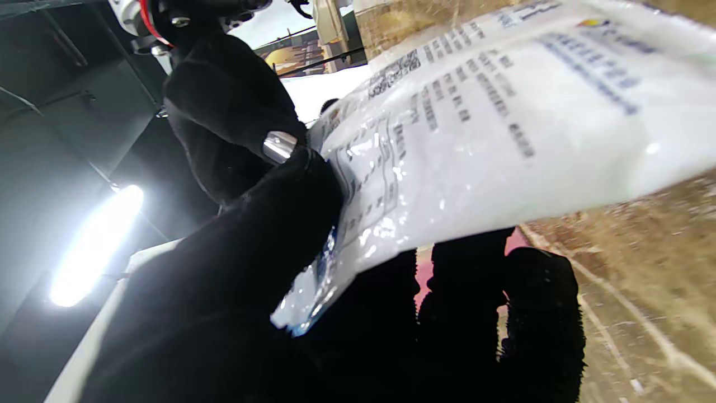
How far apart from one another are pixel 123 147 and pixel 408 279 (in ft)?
13.192

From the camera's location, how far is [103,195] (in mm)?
2973

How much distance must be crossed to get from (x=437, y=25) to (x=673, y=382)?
30.1 cm

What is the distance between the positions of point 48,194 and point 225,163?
3.599m

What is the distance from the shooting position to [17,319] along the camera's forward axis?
7.770ft

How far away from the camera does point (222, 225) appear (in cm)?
6.5

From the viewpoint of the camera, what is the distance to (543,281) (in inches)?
4.13

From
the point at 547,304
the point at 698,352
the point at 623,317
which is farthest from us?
the point at 623,317

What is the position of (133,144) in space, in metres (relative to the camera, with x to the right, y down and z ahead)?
(-2.449, -0.660, 3.243)

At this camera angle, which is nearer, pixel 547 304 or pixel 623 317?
pixel 547 304

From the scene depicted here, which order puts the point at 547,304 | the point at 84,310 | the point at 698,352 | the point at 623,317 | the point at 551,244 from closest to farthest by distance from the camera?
the point at 547,304 < the point at 698,352 < the point at 623,317 < the point at 551,244 < the point at 84,310

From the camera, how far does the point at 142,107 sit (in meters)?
3.411

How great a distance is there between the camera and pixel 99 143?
3024 millimetres

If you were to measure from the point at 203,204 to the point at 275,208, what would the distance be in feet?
12.705

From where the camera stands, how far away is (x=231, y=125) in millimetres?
141

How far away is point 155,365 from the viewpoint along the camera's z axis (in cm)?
4.7

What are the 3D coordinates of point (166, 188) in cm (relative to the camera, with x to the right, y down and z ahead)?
(-213.3, -19.2, 331.1)

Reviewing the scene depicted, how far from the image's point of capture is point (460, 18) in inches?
9.47

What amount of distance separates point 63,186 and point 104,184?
1.058ft

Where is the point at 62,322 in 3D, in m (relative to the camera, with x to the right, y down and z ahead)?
(-2.536, 0.981, 2.540)

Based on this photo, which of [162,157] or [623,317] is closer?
[623,317]

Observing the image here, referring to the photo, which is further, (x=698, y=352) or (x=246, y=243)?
(x=698, y=352)

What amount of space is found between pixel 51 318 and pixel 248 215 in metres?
3.664
